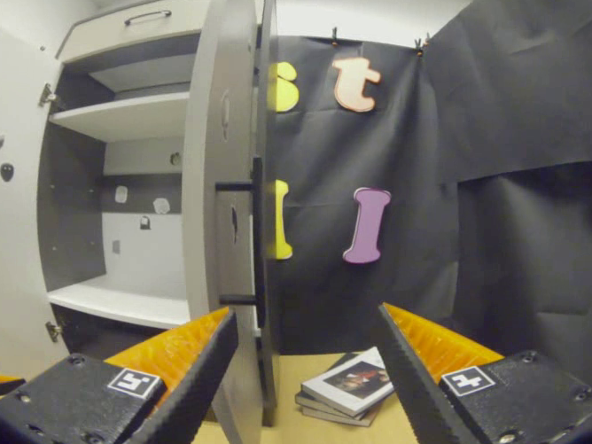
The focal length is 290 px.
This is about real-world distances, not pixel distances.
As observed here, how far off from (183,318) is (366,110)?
36.04 inches

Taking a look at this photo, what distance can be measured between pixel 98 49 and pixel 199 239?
0.583 meters

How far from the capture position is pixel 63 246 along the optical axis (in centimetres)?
49.8

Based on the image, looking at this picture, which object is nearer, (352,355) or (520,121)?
(520,121)

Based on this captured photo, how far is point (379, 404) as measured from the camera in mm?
513

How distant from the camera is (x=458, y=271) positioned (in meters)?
0.890

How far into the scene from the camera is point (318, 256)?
3.038 feet

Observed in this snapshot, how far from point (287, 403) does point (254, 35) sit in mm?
873

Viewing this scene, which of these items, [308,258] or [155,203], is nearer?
[155,203]

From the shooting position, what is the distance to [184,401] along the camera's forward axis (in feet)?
0.234

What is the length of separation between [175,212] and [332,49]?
893 millimetres

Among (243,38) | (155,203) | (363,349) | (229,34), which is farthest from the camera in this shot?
(363,349)

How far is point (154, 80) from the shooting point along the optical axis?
0.590 metres

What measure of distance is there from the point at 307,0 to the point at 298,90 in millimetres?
633

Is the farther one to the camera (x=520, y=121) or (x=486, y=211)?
(x=486, y=211)

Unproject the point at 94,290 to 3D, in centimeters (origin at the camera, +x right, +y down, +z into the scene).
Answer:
(-47.3, 19.4, 52.9)

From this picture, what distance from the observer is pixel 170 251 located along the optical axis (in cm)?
70.4

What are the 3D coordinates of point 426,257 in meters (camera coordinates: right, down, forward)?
(0.465, 0.151, 0.935)

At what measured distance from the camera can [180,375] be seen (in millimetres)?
84

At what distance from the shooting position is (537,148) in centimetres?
47.3

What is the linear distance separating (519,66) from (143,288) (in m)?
1.233

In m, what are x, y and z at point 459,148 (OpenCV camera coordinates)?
(0.533, -0.261, 0.784)

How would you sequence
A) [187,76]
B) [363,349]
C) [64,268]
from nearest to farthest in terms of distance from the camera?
[64,268]
[187,76]
[363,349]
